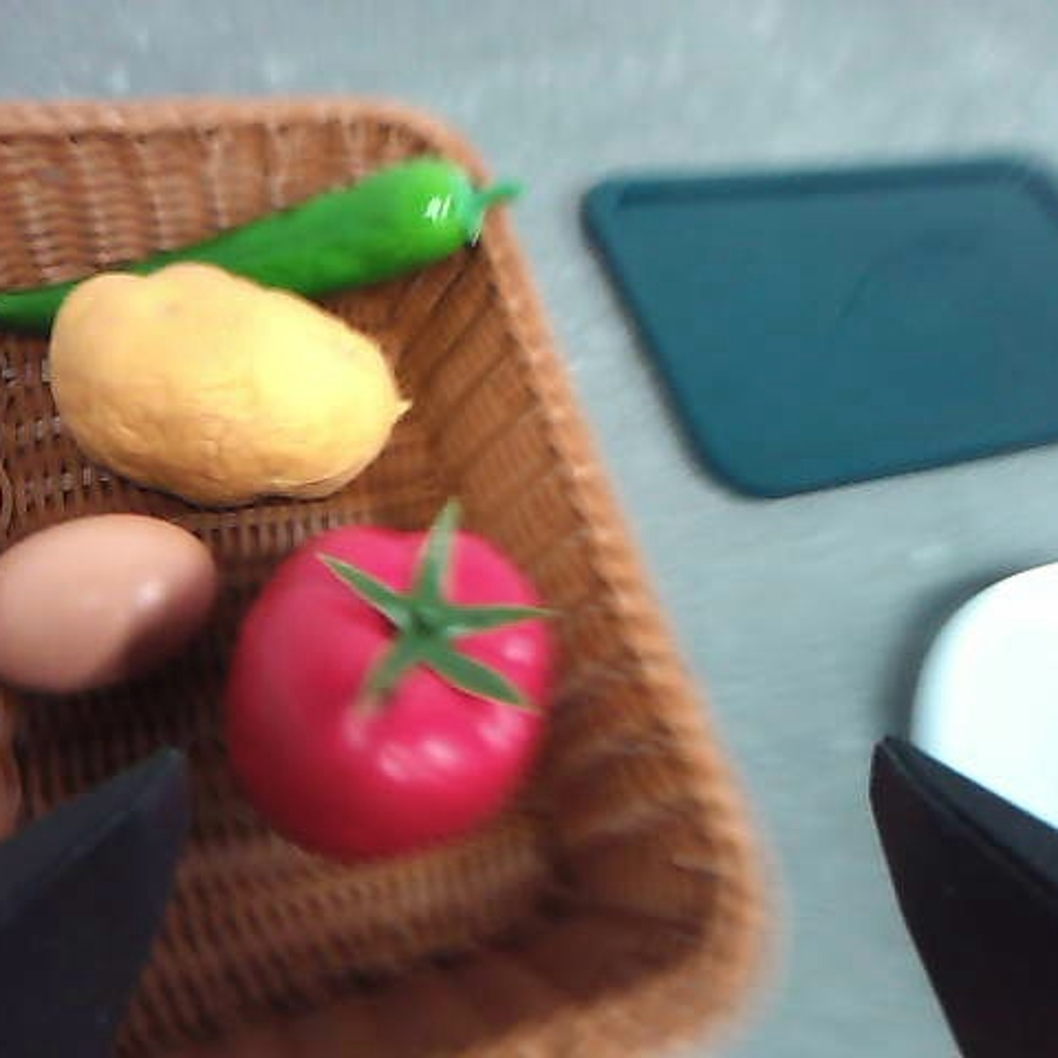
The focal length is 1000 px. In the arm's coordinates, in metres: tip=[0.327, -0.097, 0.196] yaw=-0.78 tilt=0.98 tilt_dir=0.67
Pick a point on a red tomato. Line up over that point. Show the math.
Red tomato: at (391, 710)
Where the gripper would land: (437, 995)
Offset right in the picture ≈ -0.017 m
Offset up in the picture ≈ 0.049 m
Picture right, in the arm's axes = (cos(yaw), sin(yaw)) = (cos(-0.78), sin(-0.78)) = (0.711, -0.703)
Picture up, in the arm's axes = (-sin(yaw), cos(yaw)) = (0.703, 0.711)
Move = offset right × picture right + offset up × picture up = -0.017 × (0.711, -0.703) + 0.049 × (0.703, 0.711) = (0.022, 0.047) m
Goal = tip + move = (0.327, -0.097) + (0.022, 0.047) = (0.349, -0.050) m
Distance to move = √(0.022² + 0.047²) = 0.052 m
Lined up before moving (within 0.02 m)? 0.052 ≥ 0.02, so no
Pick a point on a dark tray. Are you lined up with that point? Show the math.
Dark tray: at (887, 316)
Where the gripper would land: (437, 995)
Offset right in the picture ≈ 0.184 m
Offset up in the picture ≈ 0.283 m
Picture right, in the arm's axes = (cos(yaw), sin(yaw)) = (cos(-0.78), sin(-0.78)) = (0.711, -0.703)
Picture up, in the arm's axes = (-sin(yaw), cos(yaw)) = (0.703, 0.711)
Move = offset right × picture right + offset up × picture up = 0.184 × (0.711, -0.703) + 0.283 × (0.703, 0.711) = (0.330, 0.072) m
Goal = tip + move = (0.327, -0.097) + (0.330, 0.072) = (0.657, -0.025) m
Distance to move = √(0.330² + 0.072²) = 0.338 m
Lined up (within 0.02 m)? 0.338 ≥ 0.02, so no
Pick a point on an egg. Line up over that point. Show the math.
Egg: at (91, 602)
Where the gripper would land: (437, 995)
Offset right in the picture ≈ -0.093 m
Offset up in the picture ≈ 0.084 m
Picture right, in the arm's axes = (cos(yaw), sin(yaw)) = (cos(-0.78), sin(-0.78)) = (0.711, -0.703)
Picture up, in the arm's axes = (-sin(yaw), cos(yaw)) = (0.703, 0.711)
Move = offset right × picture right + offset up × picture up = -0.093 × (0.711, -0.703) + 0.084 × (0.703, 0.711) = (-0.007, 0.125) m
Goal = tip + move = (0.327, -0.097) + (-0.007, 0.125) = (0.320, 0.028) m
Distance to move = √((-0.007)² + 0.125²) = 0.125 m
Lined up before moving (within 0.02 m)? 0.125 ≥ 0.02, so no
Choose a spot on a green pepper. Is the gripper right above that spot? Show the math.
Green pepper: at (287, 247)
Where the gripper would land: (437, 995)
Offset right in the picture ≈ -0.062 m
Offset up in the picture ≈ 0.210 m
Picture right, in the arm's axes = (cos(yaw), sin(yaw)) = (cos(-0.78), sin(-0.78)) = (0.711, -0.703)
Picture up, in the arm's axes = (-sin(yaw), cos(yaw)) = (0.703, 0.711)
Move = offset right × picture right + offset up × picture up = -0.062 × (0.711, -0.703) + 0.210 × (0.703, 0.711) = (0.104, 0.193) m
Goal = tip + move = (0.327, -0.097) + (0.104, 0.193) = (0.431, 0.096) m
Distance to move = √(0.104² + 0.193²) = 0.219 m
Lined up (within 0.02 m)? 0.219 ≥ 0.02, so no
